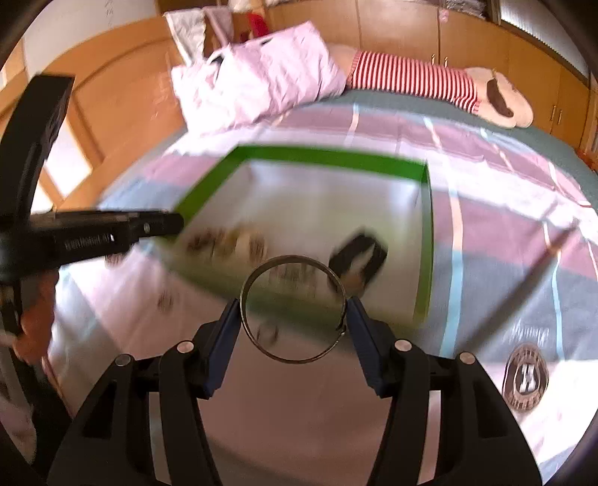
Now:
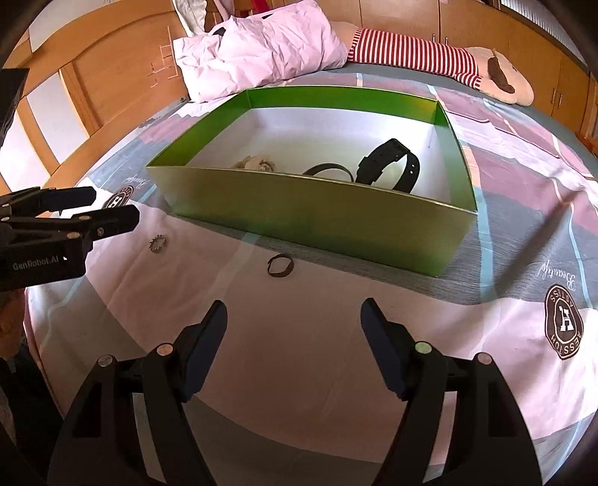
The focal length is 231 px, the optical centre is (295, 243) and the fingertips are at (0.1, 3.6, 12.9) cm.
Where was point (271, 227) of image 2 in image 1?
[258, 298]
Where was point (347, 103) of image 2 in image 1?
[336, 164]
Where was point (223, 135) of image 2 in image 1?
[219, 196]
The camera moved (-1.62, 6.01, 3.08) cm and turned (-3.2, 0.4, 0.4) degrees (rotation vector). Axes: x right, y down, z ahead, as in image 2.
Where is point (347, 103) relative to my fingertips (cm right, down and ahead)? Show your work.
Match in image 1: (336, 164)
Lens distortion: too large to triangulate
Depth by eye ~ 25.4 cm
Right of the camera ~ 6.8 cm
Down from the camera ~ -18.2 cm
Offset = (right, down, depth) - fingertips = (6.8, -18.2, 25.4) - (0.1, 3.6, 12.9) = (6.7, -21.8, 12.5) cm
Between the fingers? no
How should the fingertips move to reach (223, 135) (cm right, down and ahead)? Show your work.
Match in image 1: (219, 196)
Lens distortion: too large to triangulate
Depth by eye ~ 27.7 cm
Right of the camera ~ -9.7 cm
Down from the camera ~ -14.6 cm
Offset = (right, down, depth) - fingertips = (-9.7, -14.6, 27.7) - (0.1, 3.6, 12.9) = (-9.8, -18.2, 14.8) cm
Between the fingers? no
